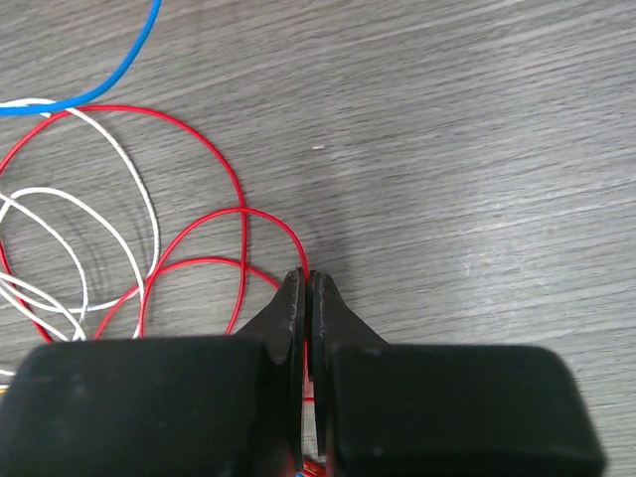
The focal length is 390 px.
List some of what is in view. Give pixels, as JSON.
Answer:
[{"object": "red cable", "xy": [195, 131]}]

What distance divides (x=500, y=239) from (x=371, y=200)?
0.049m

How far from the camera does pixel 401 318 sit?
150 mm

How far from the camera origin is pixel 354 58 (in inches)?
5.38

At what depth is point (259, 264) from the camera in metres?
0.154

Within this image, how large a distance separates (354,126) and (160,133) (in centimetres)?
7.5

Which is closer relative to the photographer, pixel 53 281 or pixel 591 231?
pixel 591 231

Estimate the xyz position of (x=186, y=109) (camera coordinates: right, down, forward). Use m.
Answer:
(-0.051, -0.049, 0.148)

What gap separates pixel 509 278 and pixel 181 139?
0.440 feet

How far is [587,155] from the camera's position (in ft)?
0.432

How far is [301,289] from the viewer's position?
0.406ft

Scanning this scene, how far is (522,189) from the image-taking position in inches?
5.37

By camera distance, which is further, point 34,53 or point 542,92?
point 34,53

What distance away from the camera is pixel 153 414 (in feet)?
0.101

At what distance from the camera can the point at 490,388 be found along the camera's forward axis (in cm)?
3.2

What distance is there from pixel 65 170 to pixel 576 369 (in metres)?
0.216

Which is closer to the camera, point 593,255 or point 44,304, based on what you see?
point 593,255

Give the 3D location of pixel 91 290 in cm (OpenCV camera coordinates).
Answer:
(-9.8, 2.3, 16.6)
